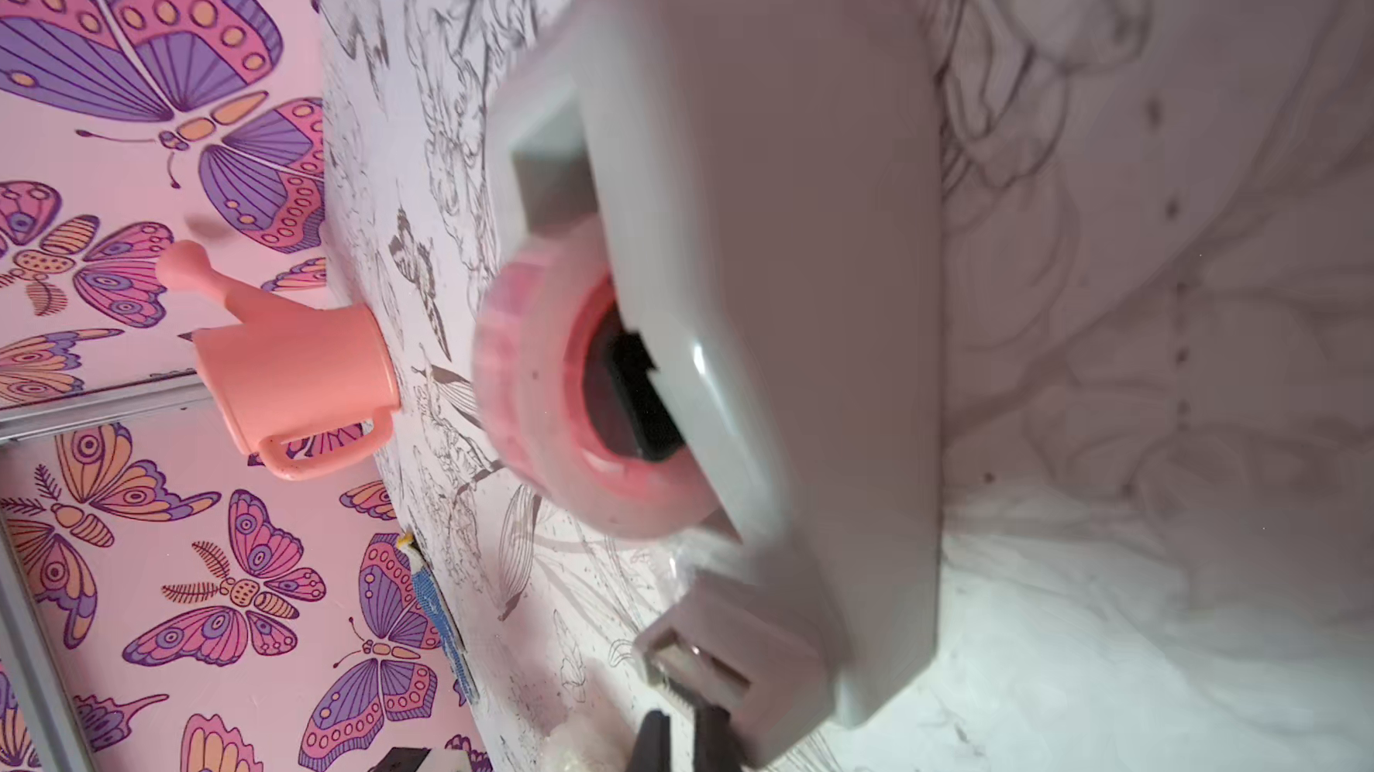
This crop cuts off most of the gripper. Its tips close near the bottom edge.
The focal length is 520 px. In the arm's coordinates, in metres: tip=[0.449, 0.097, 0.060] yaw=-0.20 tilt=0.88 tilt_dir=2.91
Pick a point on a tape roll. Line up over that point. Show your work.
Tape roll: at (551, 296)
Spot straight below the gripper: (707, 725)
Gap right in the image ≈ -0.015 m
Gap up in the image ≈ 0.074 m
Image right, in the arm's axes = (cos(yaw), sin(yaw)) = (cos(-0.20), sin(-0.20)) = (0.980, -0.199)
Image up, in the arm's axes = (-sin(yaw), cos(yaw)) = (0.199, 0.980)
Move = gap right · image right + gap up · image up = -0.015 · (0.980, -0.199) + 0.074 · (0.199, 0.980) = (0.000, 0.076) m
Goal = tip + move = (0.449, 0.097) + (0.000, 0.076) = (0.449, 0.173) m
Distance to move = √(0.000² + 0.076²) = 0.076 m
Already lined up (within 0.02 m)? 0.076 ≥ 0.02, so no
